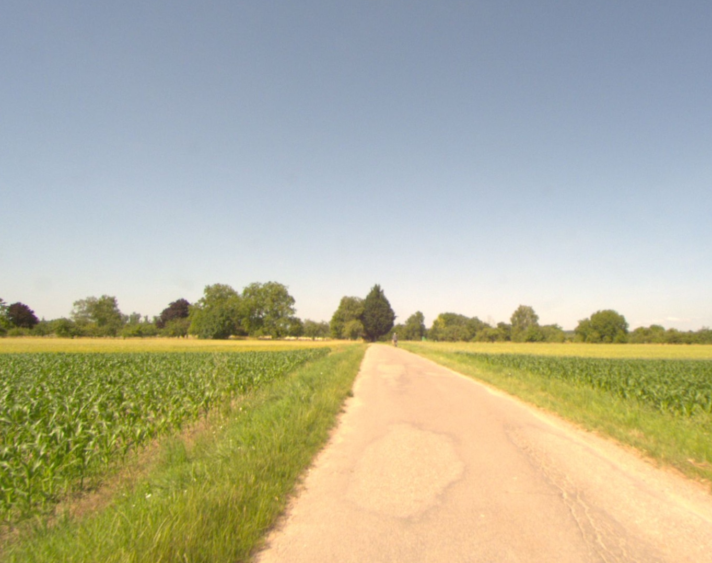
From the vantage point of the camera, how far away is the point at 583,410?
793cm

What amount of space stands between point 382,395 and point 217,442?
5.51m

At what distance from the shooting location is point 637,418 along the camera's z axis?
628 centimetres

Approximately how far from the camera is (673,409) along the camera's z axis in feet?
26.4

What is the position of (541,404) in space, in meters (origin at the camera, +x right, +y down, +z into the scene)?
(3.81, 2.50, 9.04)

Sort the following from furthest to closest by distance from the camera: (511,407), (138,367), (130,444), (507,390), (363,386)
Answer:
(138,367) → (363,386) → (507,390) → (511,407) → (130,444)

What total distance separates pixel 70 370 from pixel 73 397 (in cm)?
1029

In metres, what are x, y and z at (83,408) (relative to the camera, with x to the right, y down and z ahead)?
(-4.61, 2.24, 8.81)

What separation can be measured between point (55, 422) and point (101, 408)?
672mm

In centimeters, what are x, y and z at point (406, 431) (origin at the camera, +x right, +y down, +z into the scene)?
(85, 242, 747)

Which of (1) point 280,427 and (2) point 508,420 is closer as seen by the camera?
(1) point 280,427

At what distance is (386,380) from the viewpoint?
14.8m

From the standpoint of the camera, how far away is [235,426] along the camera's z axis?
7.51 metres

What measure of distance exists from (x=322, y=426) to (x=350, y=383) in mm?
5857

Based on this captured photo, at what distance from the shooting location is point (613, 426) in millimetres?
6560

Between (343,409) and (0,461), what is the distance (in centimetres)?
522

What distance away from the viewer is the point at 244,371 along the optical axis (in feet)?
55.9

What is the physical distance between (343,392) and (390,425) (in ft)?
11.4

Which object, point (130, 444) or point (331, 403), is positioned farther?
point (331, 403)

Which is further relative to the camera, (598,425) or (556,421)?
(556,421)

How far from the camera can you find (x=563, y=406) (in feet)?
27.9

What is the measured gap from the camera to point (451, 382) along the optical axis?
14.0m

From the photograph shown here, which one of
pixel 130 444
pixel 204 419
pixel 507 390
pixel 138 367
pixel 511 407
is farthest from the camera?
pixel 138 367
